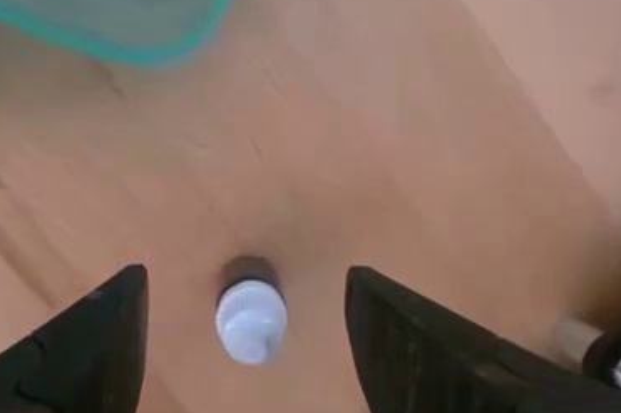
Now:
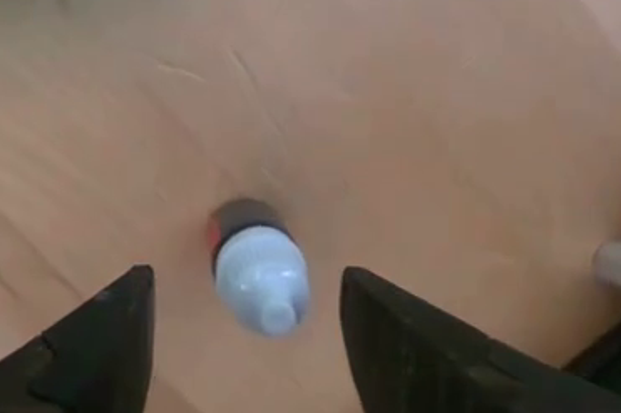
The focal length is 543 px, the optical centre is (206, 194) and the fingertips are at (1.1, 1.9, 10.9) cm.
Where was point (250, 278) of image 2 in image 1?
[241, 321]
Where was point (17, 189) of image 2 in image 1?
[71, 233]
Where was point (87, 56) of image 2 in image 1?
[135, 136]
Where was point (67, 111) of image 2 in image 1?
[115, 176]
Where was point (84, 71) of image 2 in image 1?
[131, 147]
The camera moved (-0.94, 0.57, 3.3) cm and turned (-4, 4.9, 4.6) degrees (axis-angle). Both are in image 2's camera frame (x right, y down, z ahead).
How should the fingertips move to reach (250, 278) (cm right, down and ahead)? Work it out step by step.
Same point in image 1: (241, 321)
Lens distortion: small
With the camera's turn undone = (241, 321) rotated by (4, -4.9, -4.6) degrees = (203, 280)
Shift in x = 203 - 250 = -47 px
Pixels from centre = 203 - 206 = -3 px
Depth = (focal length × move right - pixels from centre × move ahead) / shift = (543 × (-0.94) - (-3) × 3.3) / (-47) = (-510.42 - (-9.9)) / (-47) = -500.52 / (-47) = 10.6 cm
Right of the camera = (x - centre x) × depth / focal length = (250 - 206) × 10.6 / 543 = 0.9 cm
Down from the camera = (y - centre y) × depth / focal length = (278 - 194) × 10.6 / 543 = 1.6 cm
Offset = (right, down, depth) - fingertips = (0.9, 1.6, 10.6) - (1.1, 1.9, 10.9) = (-0.2, -0.3, -0.3) cm
Is that point where the fingertips would close? yes
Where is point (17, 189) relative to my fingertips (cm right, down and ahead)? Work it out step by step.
Same point in image 1: (71, 233)
Lens distortion: small
With the camera's turn undone = (71, 233) rotated by (4, -4.9, -4.6) degrees = (23, 208)
Shift in y = 208 - 189 = 19 px
Pixels from centre = 208 - 194 = 14 px
Depth = (focal length × move down - pixels from centre × move ahead) / shift = (543 × 0.57 - 14 × 3.3) / 19 = (309.51 - 46.2) / 19 = 263.31 / 19 = 13.9 cm
Right of the camera = (x - centre x) × depth / focal length = (17 - 206) × 13.9 / 543 = -4.8 cm
Down from the camera = (y - centre y) × depth / focal length = (189 - 194) × 13.9 / 543 = -0.1 cm
Offset = (right, down, depth) - fingertips = (-4.8, -0.1, 13.9) - (1.1, 1.9, 10.9) = (-5.9, -2.0, 3.0) cm
Is that point where the fingertips would close? no
